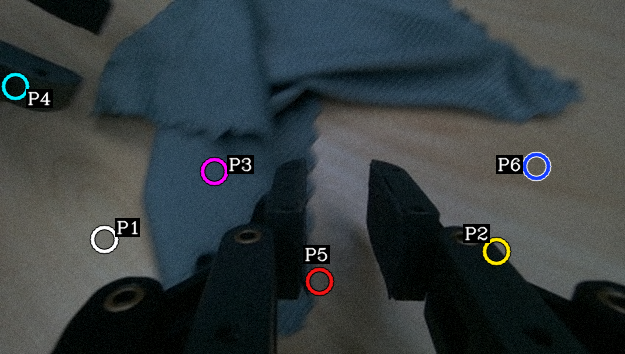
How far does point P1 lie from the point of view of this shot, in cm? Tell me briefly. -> Point P1 has a depth from the camera of 11.9 cm.
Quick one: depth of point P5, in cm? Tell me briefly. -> The distance between the lens and point P5 is 10.9 cm.
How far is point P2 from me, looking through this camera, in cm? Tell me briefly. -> From where the picture was taken, point P2 is about 6.5 cm away.
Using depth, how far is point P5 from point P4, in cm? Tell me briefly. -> The real-world distance between point P5 and point P4 is approximately 12.1 cm.
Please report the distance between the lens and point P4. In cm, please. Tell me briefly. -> Seen from the camera, point P4 lies at a depth of 10.6 cm.
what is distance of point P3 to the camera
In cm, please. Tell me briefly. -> Point P3 sits 11.0 cm from the camera.
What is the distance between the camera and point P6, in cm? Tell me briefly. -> From the viewpoint of this photo, point P6 is 12.8 cm away.
